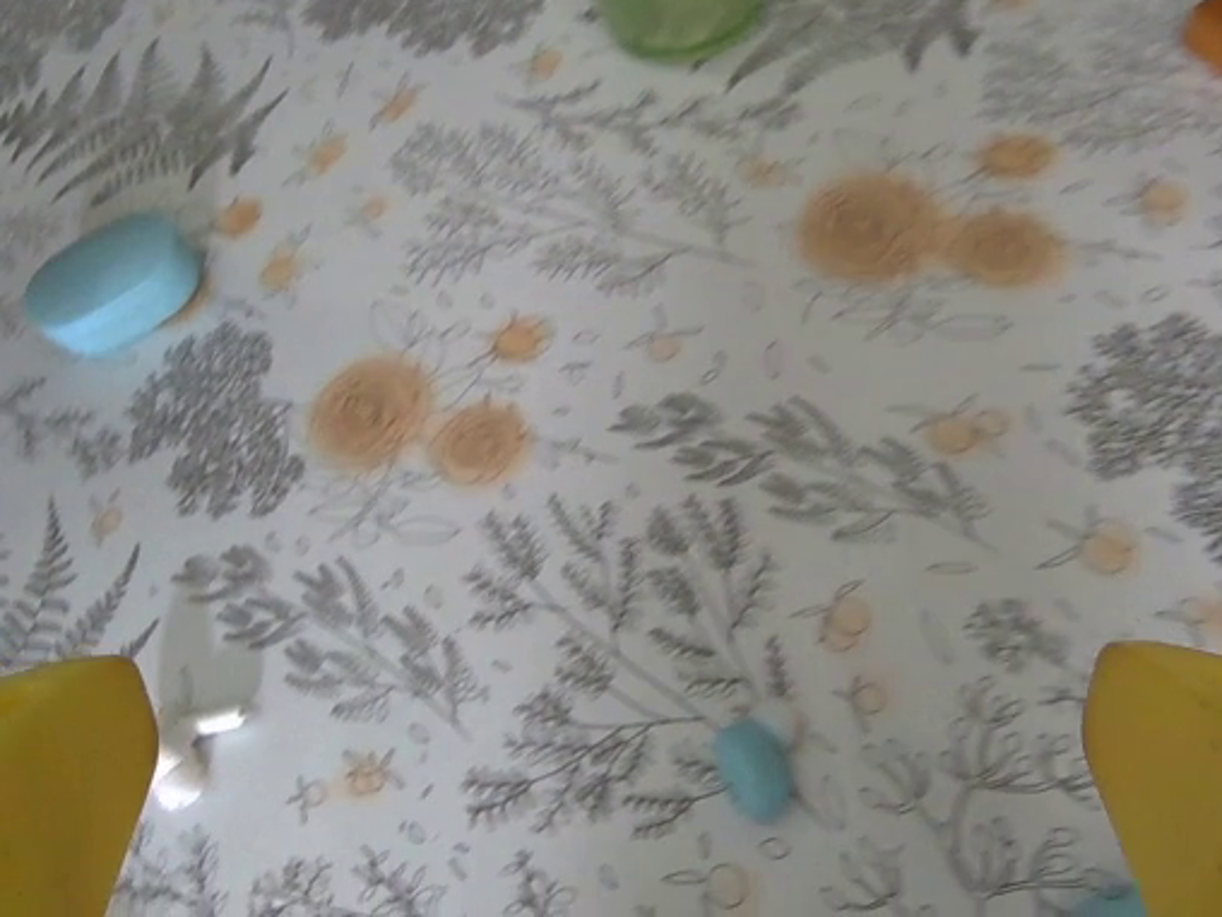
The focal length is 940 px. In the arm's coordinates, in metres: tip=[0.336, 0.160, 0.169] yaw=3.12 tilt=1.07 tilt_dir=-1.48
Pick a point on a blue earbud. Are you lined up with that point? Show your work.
Blue earbud: pixel (749, 768)
Spot straight below the gripper: (747, 869)
Gap right in the picture ≈ 0.004 m
Gap up in the picture ≈ 0.019 m
Picture right, in the arm's axes = (cos(yaw), sin(yaw)) = (cos(3.12), sin(3.12)) = (-1.000, 0.022)
Picture up, in the arm's axes = (-sin(yaw), cos(yaw)) = (-0.022, -1.000)
Move = gap right * picture right + gap up * picture up = 0.004 * (-1.000, 0.022) + 0.019 * (-0.022, -1.000) = (-0.004, -0.019) m
Goal = tip + move = (0.336, 0.160) + (-0.004, -0.019) = (0.332, 0.141) m
Distance to move = sqrt((-0.004)^2 + (-0.019)^2) = 0.019 m
Lined up (within 0.02 m)? 0.019 < 0.02, so yes
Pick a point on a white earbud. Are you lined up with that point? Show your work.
White earbud: pixel (184, 781)
Spot straight below the gripper: (747, 869)
Gap right in the picture ≈ -0.147 m
Gap up in the picture ≈ 0.024 m
Picture right, in the arm's axes = (cos(yaw), sin(yaw)) = (cos(3.12), sin(3.12)) = (-1.000, 0.022)
Picture up, in the arm's axes = (-sin(yaw), cos(yaw)) = (-0.022, -1.000)
Move = gap right * picture right + gap up * picture up = -0.147 * (-1.000, 0.022) + 0.024 * (-0.022, -1.000) = (0.146, -0.027) m
Goal = tip + move = (0.336, 0.160) + (0.146, -0.027) = (0.482, 0.133) m
Distance to move = sqrt(0.146^2 + (-0.027)^2) = 0.148 m
Lined up (within 0.02 m)? 0.148 >= 0.02, so no
